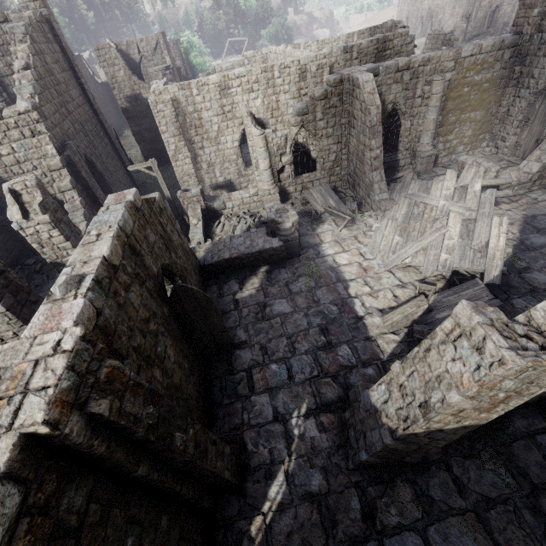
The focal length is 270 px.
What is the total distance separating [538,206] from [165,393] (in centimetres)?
1791

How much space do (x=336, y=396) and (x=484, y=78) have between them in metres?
19.0

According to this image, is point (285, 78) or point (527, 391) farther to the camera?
point (285, 78)

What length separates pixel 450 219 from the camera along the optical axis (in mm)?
11742

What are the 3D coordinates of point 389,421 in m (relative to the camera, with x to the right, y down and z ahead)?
(2.58, 3.30, 6.05)

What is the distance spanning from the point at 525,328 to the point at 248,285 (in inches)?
372

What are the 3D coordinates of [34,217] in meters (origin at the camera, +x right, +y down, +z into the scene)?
(-9.51, -2.23, 10.88)

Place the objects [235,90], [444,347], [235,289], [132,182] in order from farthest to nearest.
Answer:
[132,182] > [235,90] > [235,289] > [444,347]

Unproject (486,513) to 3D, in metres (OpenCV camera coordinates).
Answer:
(4.71, 5.29, 6.02)

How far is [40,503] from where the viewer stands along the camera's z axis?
110 inches

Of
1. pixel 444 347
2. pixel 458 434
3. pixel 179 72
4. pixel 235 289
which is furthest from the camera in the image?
pixel 179 72

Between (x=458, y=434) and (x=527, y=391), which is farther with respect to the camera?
(x=458, y=434)

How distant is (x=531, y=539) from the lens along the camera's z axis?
5.64m

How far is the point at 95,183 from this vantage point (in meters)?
16.0

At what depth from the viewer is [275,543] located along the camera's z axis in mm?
6172

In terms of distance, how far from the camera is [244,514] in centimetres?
661

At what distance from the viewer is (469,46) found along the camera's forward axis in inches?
553

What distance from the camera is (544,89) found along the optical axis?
14438mm

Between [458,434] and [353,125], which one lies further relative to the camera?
[353,125]

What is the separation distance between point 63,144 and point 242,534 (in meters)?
18.4

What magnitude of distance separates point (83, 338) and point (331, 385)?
7092mm

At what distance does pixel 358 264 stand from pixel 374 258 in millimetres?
842

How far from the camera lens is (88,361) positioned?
3586 millimetres
